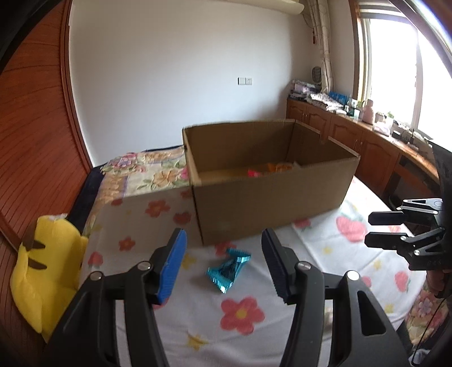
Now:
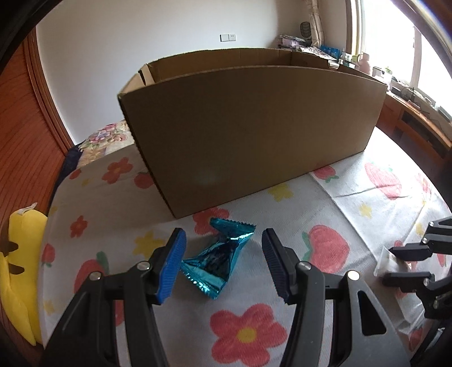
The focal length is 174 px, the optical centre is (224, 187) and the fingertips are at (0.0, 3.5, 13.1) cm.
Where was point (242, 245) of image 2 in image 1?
[242, 264]
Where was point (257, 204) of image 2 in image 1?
[253, 242]
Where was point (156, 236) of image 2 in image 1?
[190, 255]
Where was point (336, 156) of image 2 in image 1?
[312, 213]
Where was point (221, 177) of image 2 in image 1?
[232, 226]
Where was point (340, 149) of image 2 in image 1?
[317, 208]
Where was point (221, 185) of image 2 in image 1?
[234, 229]
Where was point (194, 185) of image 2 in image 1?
[219, 229]
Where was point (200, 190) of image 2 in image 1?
[222, 231]
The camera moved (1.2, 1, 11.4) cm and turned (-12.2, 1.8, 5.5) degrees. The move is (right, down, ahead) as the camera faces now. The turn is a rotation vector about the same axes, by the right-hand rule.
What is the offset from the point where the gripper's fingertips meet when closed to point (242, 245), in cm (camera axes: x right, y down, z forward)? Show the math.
Match in image 1: (242, 264)
Lens distortion: too large to triangulate
Estimated depth ≈ 13.3 cm
Right of the camera ≈ 1.4 cm
Down from the camera ≈ 4.6 cm
Offset = (right, down, depth) - fingertips = (1.4, 4.6, 13.3) - (0.0, 3.5, 13.1) = (1.4, 1.1, 0.2) cm
Is that point where the fingertips would close? maybe
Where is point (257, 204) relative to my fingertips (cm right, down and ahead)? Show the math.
Match in image 1: (253, 242)
Lens distortion: small
Corrected for the turn = (253, 242) rotated by (12.2, -1.8, -5.5) degrees = (250, 201)
Shift in x = 250 - 257 = -7 px, too small to triangulate
Estimated depth ≈ 16.7 cm
Right of the camera = (x - centre x) · depth / focal length = (257 - 224) · 16.7 / 174 = 3.2 cm
Down from the camera = (y - centre y) · depth / focal length = (204 - 187) · 16.7 / 174 = 1.6 cm
Offset = (right, down, depth) - fingertips = (3.2, 1.6, 16.7) - (0.0, 3.5, 13.1) = (3.2, -1.9, 3.6) cm
Is that point where the fingertips would close? no
